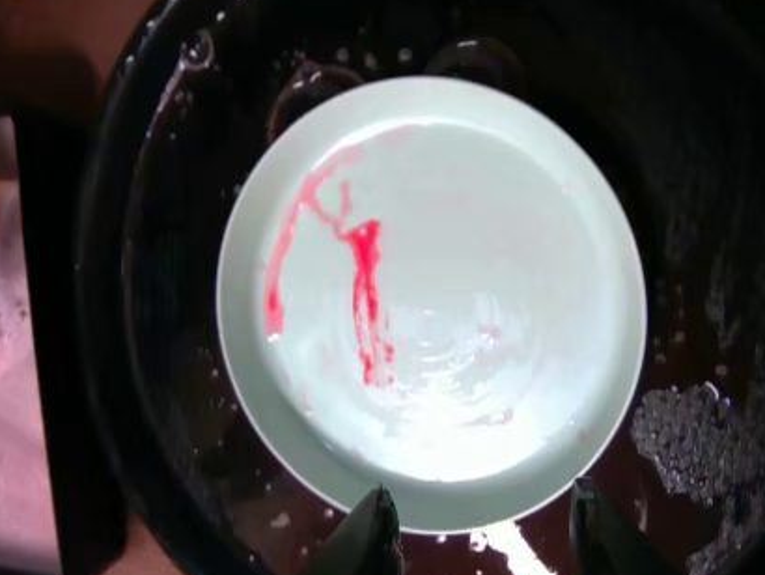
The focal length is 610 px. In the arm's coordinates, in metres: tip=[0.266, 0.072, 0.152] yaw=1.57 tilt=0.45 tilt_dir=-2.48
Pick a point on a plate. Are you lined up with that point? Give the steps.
Plate: at (431, 292)
Spot straight below the gripper: (578, 369)
Error right in the picture ≈ -0.063 m
Error up in the picture ≈ 0.029 m
Picture right, in the arm's axes = (cos(yaw), sin(yaw)) = (cos(1.57), sin(1.57)) = (0.001, 1.000)
Picture up, in the arm's axes = (-sin(yaw), cos(yaw)) = (-1.000, 0.001)
Move = error right × picture right + error up × picture up = -0.063 × (0.001, 1.000) + 0.029 × (-1.000, 0.001) = (-0.029, -0.063) m
New position = tip + move = (0.266, 0.072) + (-0.029, -0.063) = (0.237, 0.009) m
Length of the move = √((-0.029)² + (-0.063)²) = 0.069 m
Lined up (within 0.02 m)? 0.069 ≥ 0.02, so no
